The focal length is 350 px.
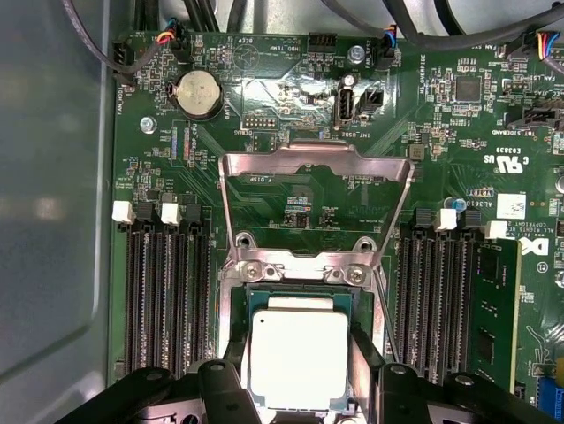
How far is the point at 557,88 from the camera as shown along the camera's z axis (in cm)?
16.2

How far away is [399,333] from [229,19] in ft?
0.571

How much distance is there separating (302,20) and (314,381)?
17.3 cm

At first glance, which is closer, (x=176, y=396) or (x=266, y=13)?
(x=176, y=396)

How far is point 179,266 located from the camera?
0.529ft

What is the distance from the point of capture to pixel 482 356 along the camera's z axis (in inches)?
5.81

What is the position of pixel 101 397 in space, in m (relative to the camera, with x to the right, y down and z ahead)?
(-0.046, 0.047, 0.086)

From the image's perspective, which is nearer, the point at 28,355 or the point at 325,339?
the point at 28,355

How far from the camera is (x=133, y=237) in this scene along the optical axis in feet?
0.524

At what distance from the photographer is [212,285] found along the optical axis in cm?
16.2

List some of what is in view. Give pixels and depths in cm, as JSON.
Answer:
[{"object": "cpu", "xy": [300, 355], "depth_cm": 15.3}]

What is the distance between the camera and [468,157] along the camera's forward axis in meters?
0.162

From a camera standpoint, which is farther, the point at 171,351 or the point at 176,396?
the point at 171,351

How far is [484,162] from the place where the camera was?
0.162 metres

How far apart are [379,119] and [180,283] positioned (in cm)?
12.0

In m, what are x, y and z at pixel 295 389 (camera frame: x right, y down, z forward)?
(0.006, 0.080, 0.156)

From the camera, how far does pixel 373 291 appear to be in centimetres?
16.0

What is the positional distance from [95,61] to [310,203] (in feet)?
0.368
